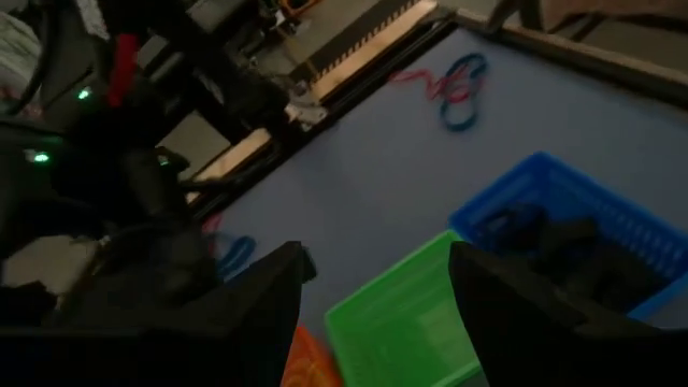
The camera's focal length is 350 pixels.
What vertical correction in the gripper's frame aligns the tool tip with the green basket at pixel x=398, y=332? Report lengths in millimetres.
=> It's 202 millimetres down.
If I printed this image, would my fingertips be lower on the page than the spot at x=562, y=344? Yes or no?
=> No.
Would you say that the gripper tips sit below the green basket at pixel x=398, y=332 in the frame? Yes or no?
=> No.
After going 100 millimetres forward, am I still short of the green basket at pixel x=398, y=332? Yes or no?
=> Yes.
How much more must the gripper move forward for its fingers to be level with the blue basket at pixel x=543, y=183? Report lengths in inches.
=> 9.1 inches more.
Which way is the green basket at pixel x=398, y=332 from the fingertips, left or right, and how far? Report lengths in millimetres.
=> Estimate: 41 millimetres to the right.
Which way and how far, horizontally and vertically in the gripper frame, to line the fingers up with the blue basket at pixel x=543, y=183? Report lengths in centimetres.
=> Shift 18.2 centimetres to the right and 5.3 centimetres down.
